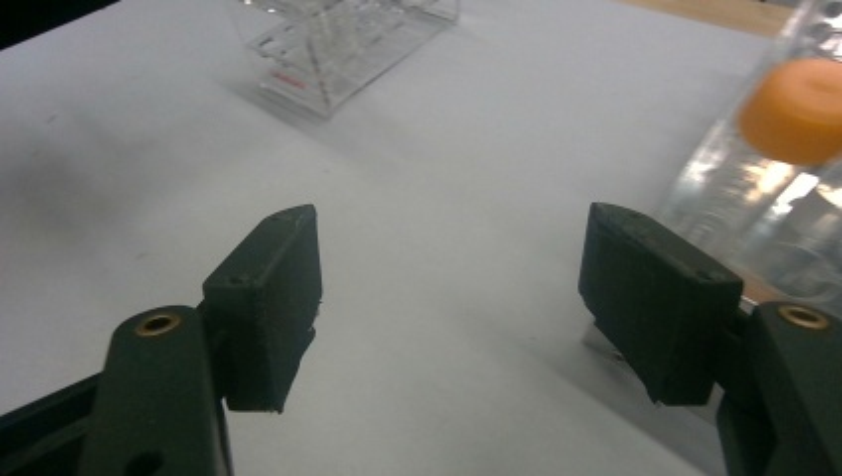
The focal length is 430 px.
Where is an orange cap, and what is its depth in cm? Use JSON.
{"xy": [791, 114], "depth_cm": 8.4}
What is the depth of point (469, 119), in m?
0.285
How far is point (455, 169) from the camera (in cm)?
25.9
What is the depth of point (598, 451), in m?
0.162
